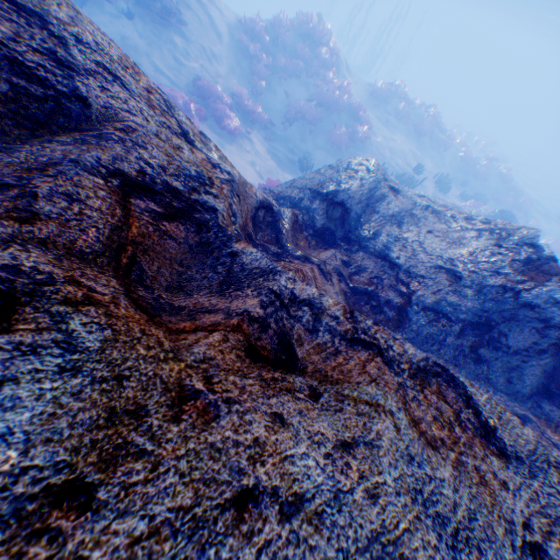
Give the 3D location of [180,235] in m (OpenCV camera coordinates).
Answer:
(-0.76, -0.34, 2.15)

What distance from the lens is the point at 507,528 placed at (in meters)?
1.48

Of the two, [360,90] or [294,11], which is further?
[294,11]

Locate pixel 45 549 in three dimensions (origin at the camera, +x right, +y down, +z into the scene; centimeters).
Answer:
(-62, 71, 73)

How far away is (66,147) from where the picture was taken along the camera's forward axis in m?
1.78

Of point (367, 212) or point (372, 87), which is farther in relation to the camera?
point (372, 87)

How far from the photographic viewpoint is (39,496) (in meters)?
0.79

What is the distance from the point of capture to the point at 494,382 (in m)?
3.75

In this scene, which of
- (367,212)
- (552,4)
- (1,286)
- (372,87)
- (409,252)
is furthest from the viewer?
(552,4)

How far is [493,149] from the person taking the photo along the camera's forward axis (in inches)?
1435

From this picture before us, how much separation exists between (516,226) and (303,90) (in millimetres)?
15134

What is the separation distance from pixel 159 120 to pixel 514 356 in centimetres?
512

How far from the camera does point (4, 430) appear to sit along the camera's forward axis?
78 centimetres

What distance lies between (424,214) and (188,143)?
19.1 ft

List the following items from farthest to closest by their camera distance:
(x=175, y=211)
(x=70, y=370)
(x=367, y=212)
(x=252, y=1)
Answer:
(x=252, y=1)
(x=367, y=212)
(x=175, y=211)
(x=70, y=370)

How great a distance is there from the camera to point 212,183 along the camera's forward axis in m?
2.57

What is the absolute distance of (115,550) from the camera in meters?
0.78

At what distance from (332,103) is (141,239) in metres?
18.2

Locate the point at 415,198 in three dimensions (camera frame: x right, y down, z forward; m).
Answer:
(3.42, -2.07, 7.09)

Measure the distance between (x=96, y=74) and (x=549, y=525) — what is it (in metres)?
4.10

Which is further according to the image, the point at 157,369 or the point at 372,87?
the point at 372,87

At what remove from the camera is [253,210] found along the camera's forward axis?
3.97m

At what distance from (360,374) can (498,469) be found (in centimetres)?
102
